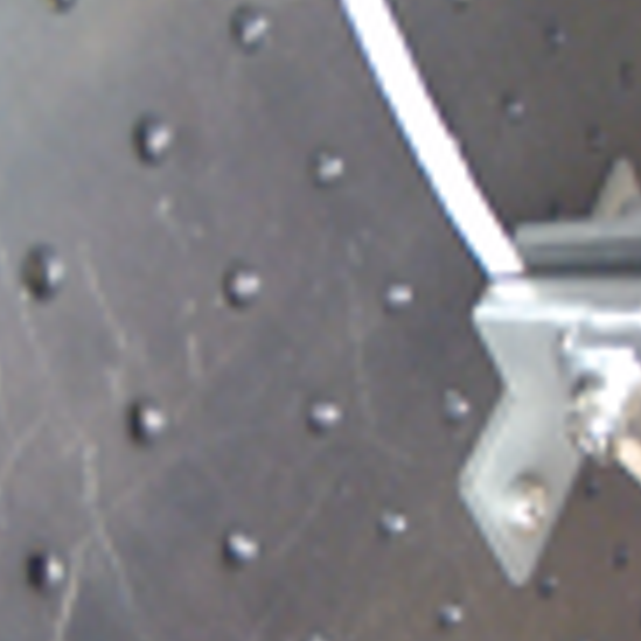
Looking from the camera, how much further away is the point at 505,135 than the point at 31,553 (cm)? Just the number.
6.1
If you stretched a string from the point at 337,637 straight to the point at 505,135, how long would it be (cm)? Just the number.
9.7
At what distance from the camera does the point at 414,477 appear (cm)? Just the number.
16.0
Compute the norm of the vector from the point at 170,379 to the point at 477,170. [cm] Just the number.
8.3
